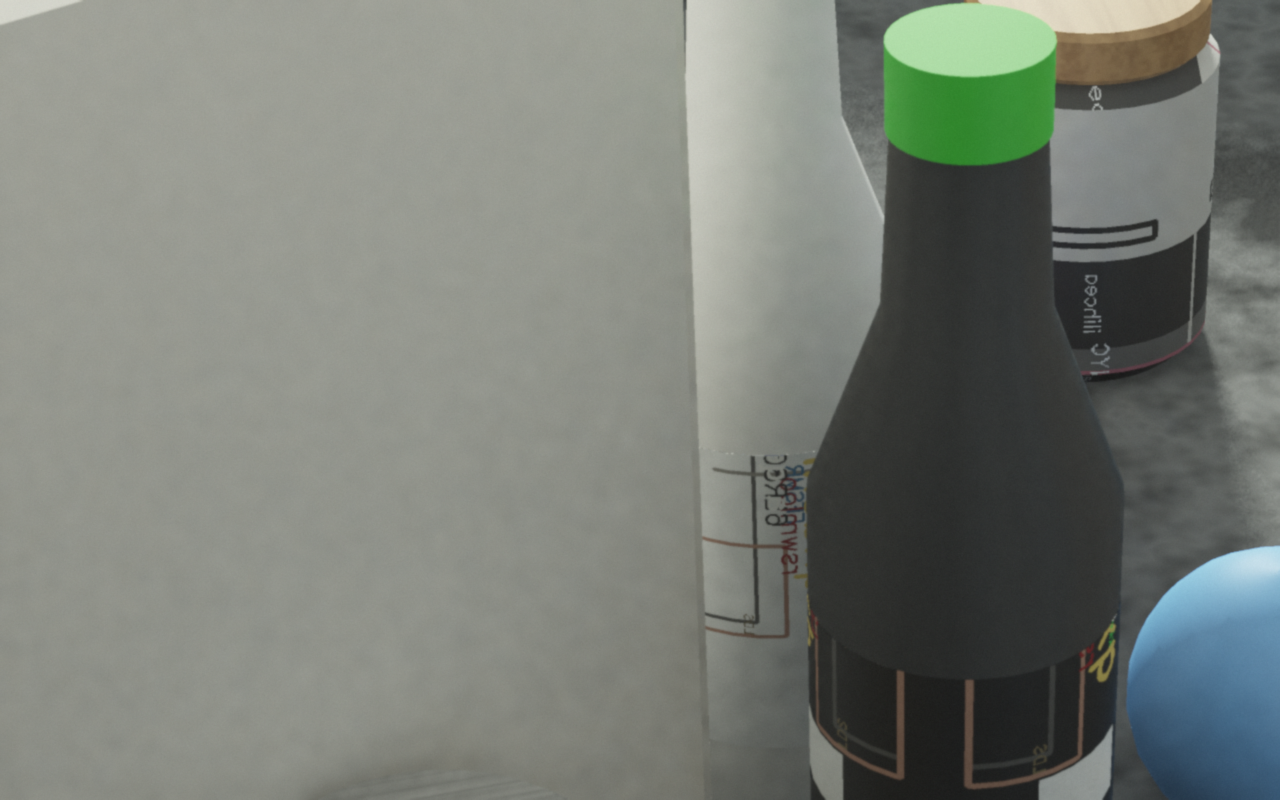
[request] Going by depth from the camera, is the surface at (33, 180) the nearer one relative to the bottle at pixel (965, 460)?
[reply] yes
[request] What's the camera's distance to the surface at (747, 363)? Measure in cm.
[reply] 67.6
[request] Can you tell how far the surface at (420, 514) is from the camera? Measure in cm.
[reply] 59.6
[request] How far away does the surface at (1083, 601) sit from the point where this was shot? Measure in cm.
[reply] 61.8
[request] Estimate the camera's range to the surface at (1070, 76). Measure in cm.
[reply] 87.9
[request] I need to know: is the surface at (512, 40) over 25 cm from the camera?
[reply] yes
[request] Give me the range from the camera to the surface at (174, 750). Measure in cm.
[reply] 58.5
[request] If you stretched a string from the surface at (512, 40) straight to the bottle at pixel (965, 460), how long would it be? Measure in cm.
[reply] 11.4
